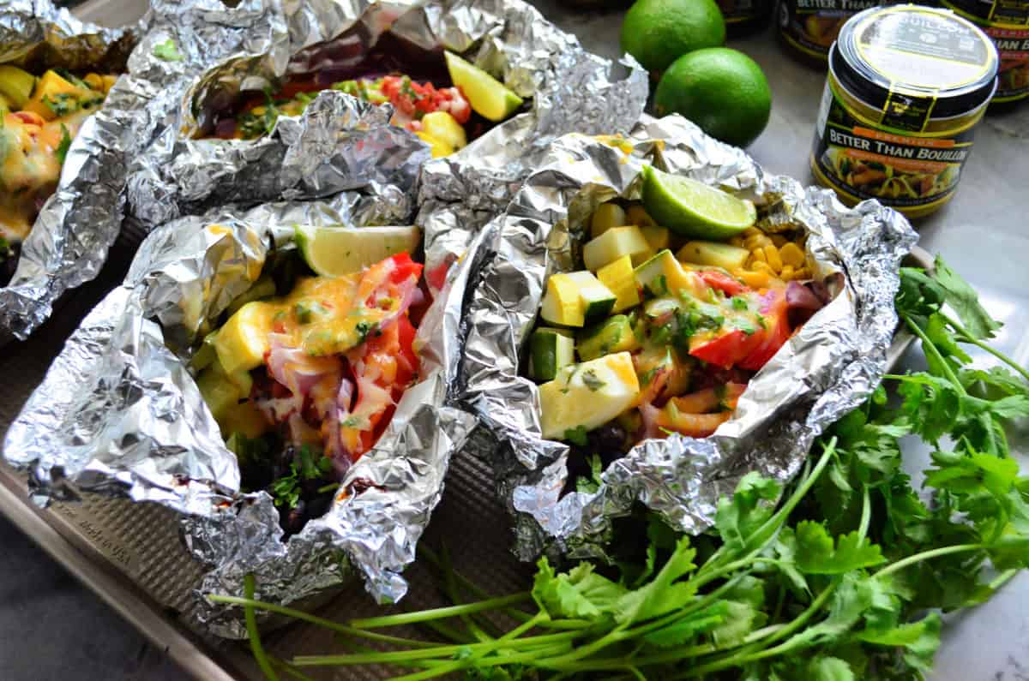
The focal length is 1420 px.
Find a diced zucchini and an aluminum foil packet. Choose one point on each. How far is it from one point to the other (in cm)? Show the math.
Diced zucchini: pixel (587, 395), depth ≈ 50.4 cm
Aluminum foil packet: pixel (767, 397), depth ≈ 49.9 cm
Offset in the image plane ≈ 6.3 cm
Depth offset = 50.4 - 49.9 = 0.5 cm
Total distance = √(offset in the image plane² + depth offset²) = √(6.3² + 0.5²) = 6.3 cm
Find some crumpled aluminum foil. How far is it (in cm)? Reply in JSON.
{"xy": [181, 445], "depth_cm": 48.3}
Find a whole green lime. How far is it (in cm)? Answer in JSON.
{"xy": [717, 93], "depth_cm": 64.3}
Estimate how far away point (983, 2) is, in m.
0.659
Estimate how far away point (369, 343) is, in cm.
52.4
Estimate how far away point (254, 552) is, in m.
0.481
